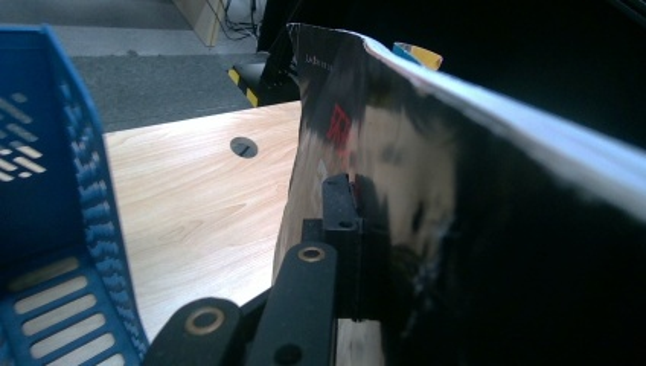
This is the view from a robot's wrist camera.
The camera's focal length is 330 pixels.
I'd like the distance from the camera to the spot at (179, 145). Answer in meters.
0.524 meters, roughly.
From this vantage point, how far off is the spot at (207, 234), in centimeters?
Roughly 45.5 centimeters from the viewpoint.
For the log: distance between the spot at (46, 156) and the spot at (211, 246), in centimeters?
I'd say 22.5 centimeters.
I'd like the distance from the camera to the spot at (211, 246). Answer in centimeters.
That's 44.6 centimeters.
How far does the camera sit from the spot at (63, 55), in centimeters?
18.4 centimeters, roughly.
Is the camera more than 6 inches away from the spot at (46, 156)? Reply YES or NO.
YES
